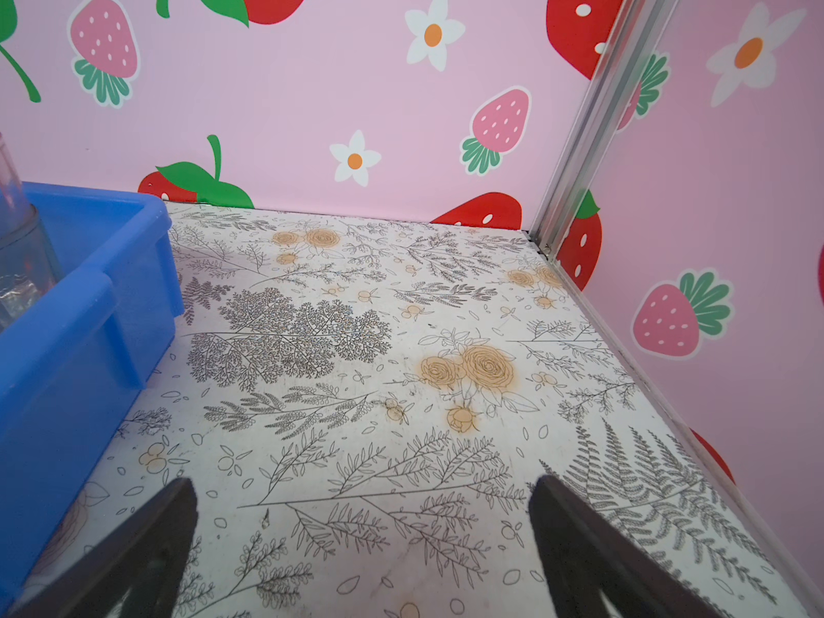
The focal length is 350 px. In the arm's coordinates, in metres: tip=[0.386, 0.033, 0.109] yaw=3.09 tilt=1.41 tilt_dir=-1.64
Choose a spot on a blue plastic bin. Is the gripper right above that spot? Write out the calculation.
Blue plastic bin: at (62, 402)
Spot straight below the gripper: (338, 617)
Gap right in the image: about -0.126 m
Gap up in the image: about 0.052 m
Image right, in the arm's axes = (cos(yaw), sin(yaw)) = (cos(3.09), sin(3.09)) = (-0.999, 0.052)
Image up, in the arm's axes = (-sin(yaw), cos(yaw)) = (-0.052, -0.999)
Move = gap right * image right + gap up * image up = -0.126 * (-0.999, 0.052) + 0.052 * (-0.052, -0.999) = (0.123, -0.058) m
Target = tip + move = (0.386, 0.033) + (0.123, -0.058) = (0.509, -0.025) m
Distance to move = sqrt(0.123^2 + (-0.058)^2) = 0.136 m
Lined up (within 0.02 m)? 0.136 >= 0.02, so no
